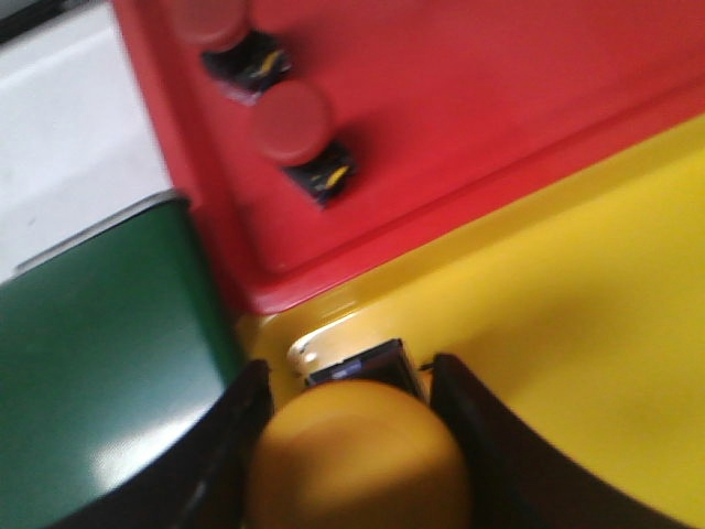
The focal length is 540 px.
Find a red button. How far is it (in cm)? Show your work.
Position in the image: (292, 116)
Opposite edges: (287, 81), (297, 164)
Apparent size = √((297 - 287)² + (164 - 81)²) = 84 px
Real size ≈ 3.8 cm
Distance = focal length × real size / apparent size = 540 × 3.8 / 84 = 24.4 cm
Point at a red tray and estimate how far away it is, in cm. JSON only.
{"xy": [470, 104], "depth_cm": 30.6}
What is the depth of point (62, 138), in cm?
33.6
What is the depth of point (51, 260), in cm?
24.6
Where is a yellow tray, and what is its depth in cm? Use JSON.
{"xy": [568, 294], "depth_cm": 28.4}
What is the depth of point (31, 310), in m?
0.243
